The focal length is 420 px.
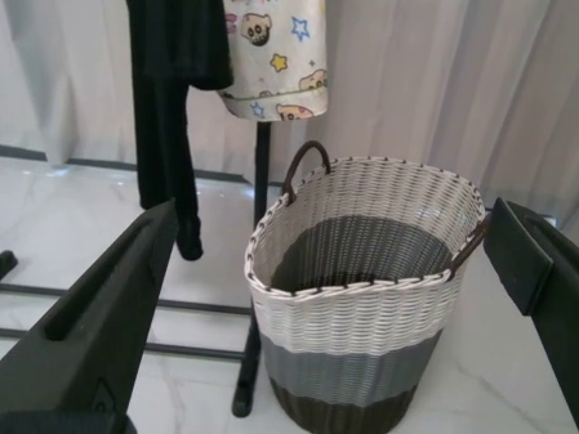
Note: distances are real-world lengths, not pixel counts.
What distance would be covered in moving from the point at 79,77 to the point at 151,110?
0.991 m

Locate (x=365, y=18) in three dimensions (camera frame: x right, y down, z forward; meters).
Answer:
(0.234, -0.607, 1.270)

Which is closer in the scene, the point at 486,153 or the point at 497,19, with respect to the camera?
the point at 497,19

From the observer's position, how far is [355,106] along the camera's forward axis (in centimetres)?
144.0

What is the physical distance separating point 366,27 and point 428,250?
761 mm

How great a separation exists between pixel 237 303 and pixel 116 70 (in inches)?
37.79

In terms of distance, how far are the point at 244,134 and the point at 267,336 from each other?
1.081 meters

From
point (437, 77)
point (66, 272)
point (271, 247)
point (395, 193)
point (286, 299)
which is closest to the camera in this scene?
point (286, 299)

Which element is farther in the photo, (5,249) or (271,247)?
(5,249)

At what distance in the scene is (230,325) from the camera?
1.041 metres

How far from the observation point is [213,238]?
4.382 feet

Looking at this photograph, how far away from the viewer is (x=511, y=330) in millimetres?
1080

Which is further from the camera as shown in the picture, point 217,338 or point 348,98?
point 348,98

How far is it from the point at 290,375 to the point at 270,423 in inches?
8.62

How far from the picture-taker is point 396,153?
1.518 meters

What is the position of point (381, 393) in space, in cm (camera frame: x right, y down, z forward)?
(15.5, 29.9, 69.2)

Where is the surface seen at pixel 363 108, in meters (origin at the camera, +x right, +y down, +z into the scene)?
(0.257, -0.375, 1.443)

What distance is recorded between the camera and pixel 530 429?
2.745 ft

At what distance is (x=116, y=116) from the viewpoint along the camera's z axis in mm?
1591

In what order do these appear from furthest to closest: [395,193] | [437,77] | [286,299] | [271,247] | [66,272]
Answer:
[437,77], [66,272], [395,193], [271,247], [286,299]

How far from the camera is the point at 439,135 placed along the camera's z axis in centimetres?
145.4

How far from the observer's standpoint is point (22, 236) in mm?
1260

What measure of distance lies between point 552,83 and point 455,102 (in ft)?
1.011
